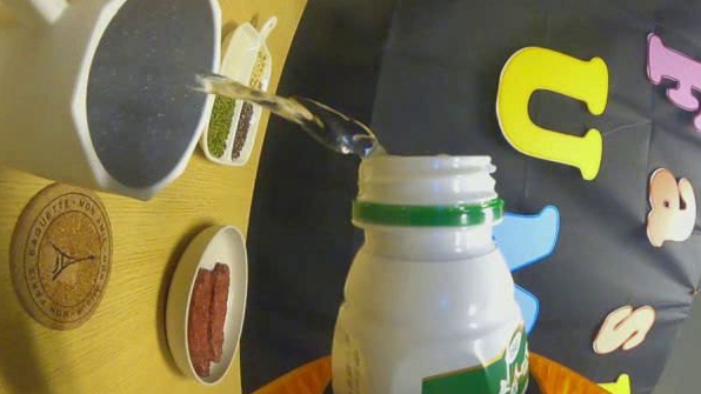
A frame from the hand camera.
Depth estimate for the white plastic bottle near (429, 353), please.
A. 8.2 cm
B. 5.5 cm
A. 8.2 cm

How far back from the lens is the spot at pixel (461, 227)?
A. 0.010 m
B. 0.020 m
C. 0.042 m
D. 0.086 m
D. 0.086 m

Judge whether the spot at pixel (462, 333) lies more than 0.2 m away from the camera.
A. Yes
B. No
B. No

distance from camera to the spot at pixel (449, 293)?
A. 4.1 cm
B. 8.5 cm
B. 8.5 cm

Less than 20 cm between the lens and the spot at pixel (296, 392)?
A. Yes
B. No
A. Yes

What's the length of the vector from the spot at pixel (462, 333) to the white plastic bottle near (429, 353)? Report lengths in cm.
0.9 cm.

